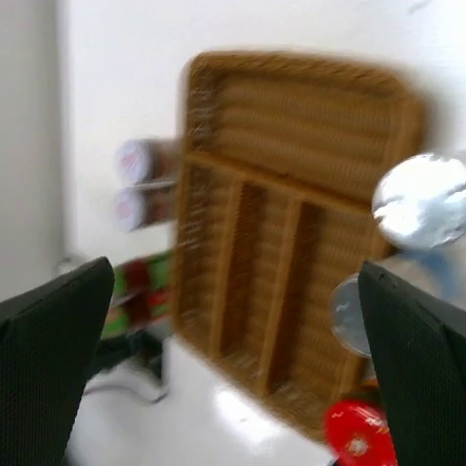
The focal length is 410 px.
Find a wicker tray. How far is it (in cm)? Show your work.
Position in the image: (292, 136)
Endpoints: (278, 413), (309, 57)
Size in the image = sqrt((309 - 278)^2 + (413 - 57)^2) = 357 px
Actual size: about 39.4 cm
Distance from the camera = focal length * actual size / size in the image = 410 * 39.4 / 357 = 45.2 cm
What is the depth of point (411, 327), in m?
0.099
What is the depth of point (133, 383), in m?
0.836
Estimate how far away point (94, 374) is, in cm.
70.8
